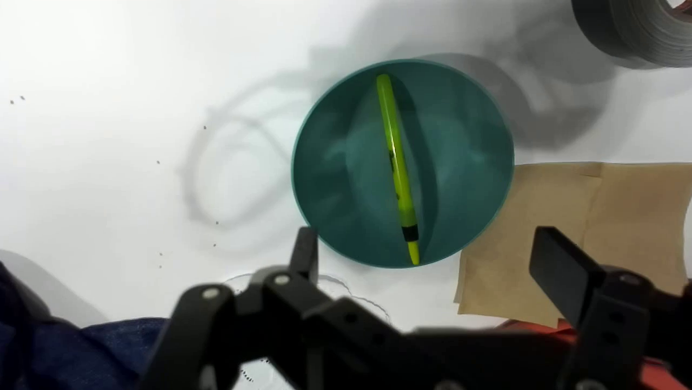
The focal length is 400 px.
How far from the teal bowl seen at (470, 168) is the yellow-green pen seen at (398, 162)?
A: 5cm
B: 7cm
B: 7cm
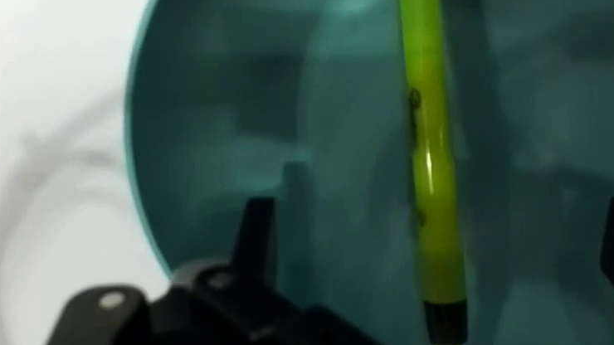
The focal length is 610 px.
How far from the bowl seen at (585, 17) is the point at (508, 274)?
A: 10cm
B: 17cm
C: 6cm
A: 10cm
